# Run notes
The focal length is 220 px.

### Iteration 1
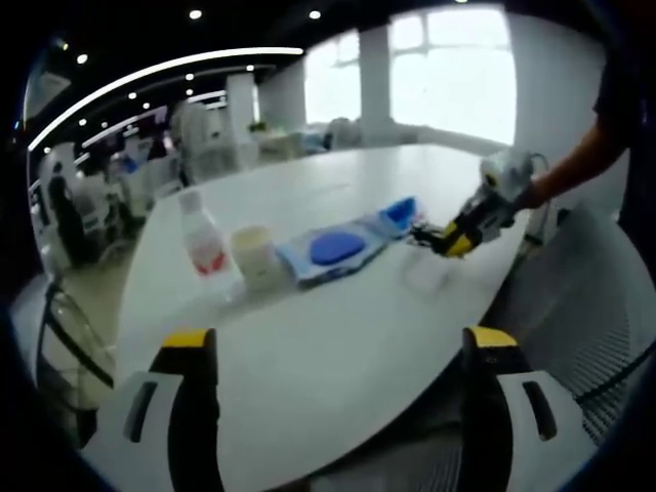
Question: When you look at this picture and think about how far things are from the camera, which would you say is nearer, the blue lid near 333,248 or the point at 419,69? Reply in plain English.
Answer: The blue lid near 333,248 is the nearer one.

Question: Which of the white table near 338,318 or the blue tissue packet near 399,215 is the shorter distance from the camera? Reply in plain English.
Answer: The white table, by the look of it.

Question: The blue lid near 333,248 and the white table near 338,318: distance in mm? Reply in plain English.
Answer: Roughly 148 mm.


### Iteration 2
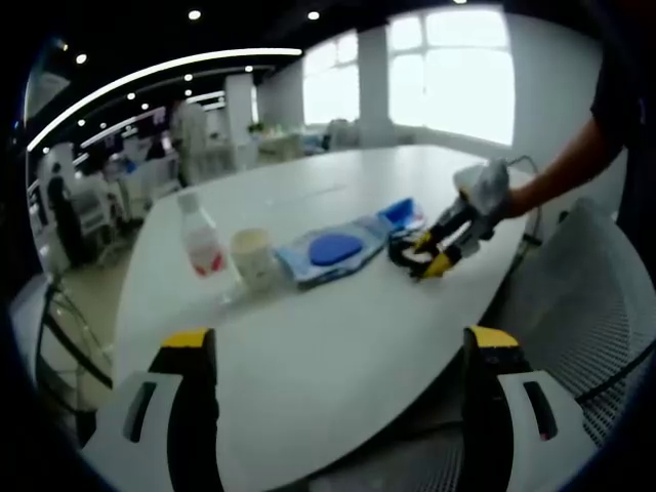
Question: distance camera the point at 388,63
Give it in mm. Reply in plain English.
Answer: 2270 mm or so.

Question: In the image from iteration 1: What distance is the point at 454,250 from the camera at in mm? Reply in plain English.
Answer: It's 302 mm away.

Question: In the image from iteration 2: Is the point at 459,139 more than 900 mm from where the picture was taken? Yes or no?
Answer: Yes

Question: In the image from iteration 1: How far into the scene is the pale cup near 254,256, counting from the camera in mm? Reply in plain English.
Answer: The depth is 286 mm.

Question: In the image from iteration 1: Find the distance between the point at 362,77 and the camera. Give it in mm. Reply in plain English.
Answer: I'd estimate 2702 mm.

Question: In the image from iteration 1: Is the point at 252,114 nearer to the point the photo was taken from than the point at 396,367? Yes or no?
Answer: No

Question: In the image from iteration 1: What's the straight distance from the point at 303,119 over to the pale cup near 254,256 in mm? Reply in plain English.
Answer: roughly 5014 mm

